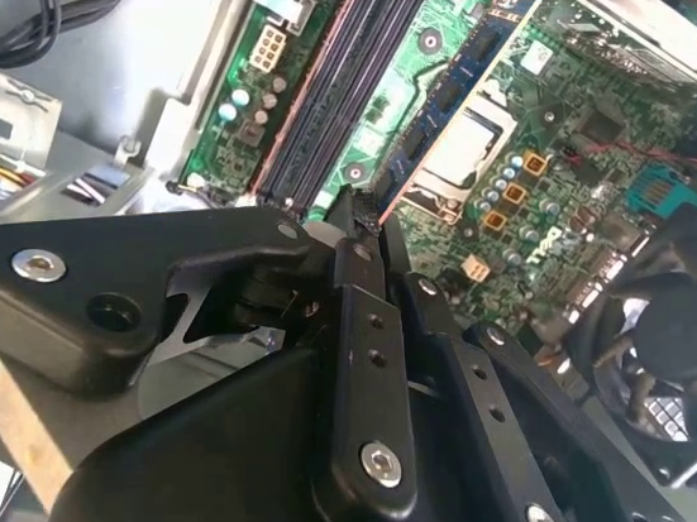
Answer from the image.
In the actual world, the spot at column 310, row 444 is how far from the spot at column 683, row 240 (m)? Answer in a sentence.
The actual distance between the spot at column 310, row 444 and the spot at column 683, row 240 is close to 0.223 m.
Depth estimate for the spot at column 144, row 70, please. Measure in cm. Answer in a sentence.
Seen from the camera, the spot at column 144, row 70 lies at a depth of 25.3 cm.
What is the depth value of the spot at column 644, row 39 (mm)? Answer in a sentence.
The estimated depth of the spot at column 644, row 39 from the camera is 179 mm.
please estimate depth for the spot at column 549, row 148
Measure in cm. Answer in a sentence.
The estimated depth of the spot at column 549, row 148 from the camera is 26.9 cm.
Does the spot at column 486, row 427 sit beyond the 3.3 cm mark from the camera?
yes
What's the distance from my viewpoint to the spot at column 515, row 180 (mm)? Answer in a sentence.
The range from the camera to the spot at column 515, row 180 is 274 mm.
